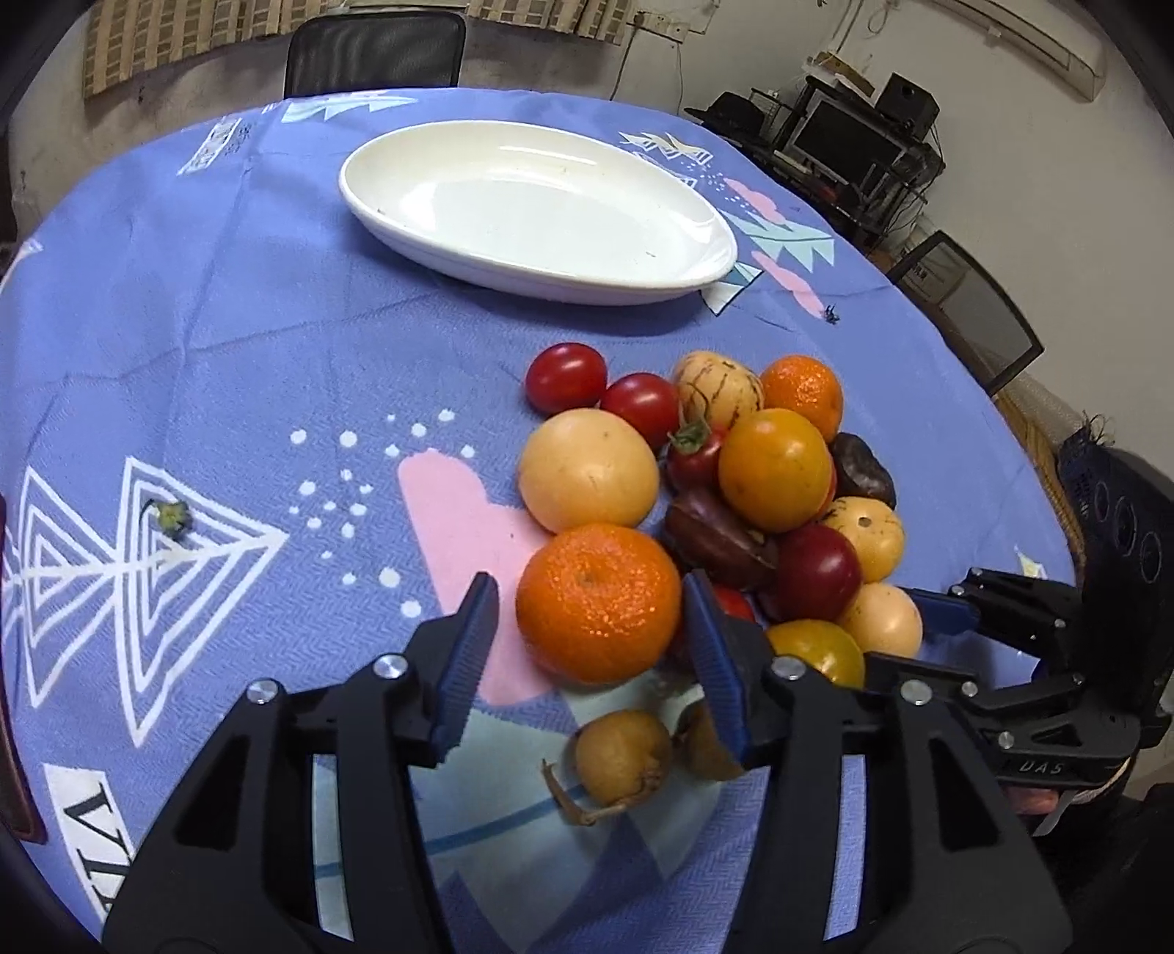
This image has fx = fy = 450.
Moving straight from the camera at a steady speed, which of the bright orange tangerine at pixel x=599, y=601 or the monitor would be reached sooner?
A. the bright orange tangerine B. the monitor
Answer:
A
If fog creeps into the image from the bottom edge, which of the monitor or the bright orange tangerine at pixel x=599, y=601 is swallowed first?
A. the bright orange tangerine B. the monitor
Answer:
A
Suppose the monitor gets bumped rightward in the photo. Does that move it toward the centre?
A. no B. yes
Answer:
A
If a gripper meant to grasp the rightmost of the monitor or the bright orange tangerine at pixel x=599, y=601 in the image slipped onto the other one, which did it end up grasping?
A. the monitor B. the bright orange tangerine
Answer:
B
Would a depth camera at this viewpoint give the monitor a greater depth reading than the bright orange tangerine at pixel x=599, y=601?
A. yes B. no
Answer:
A
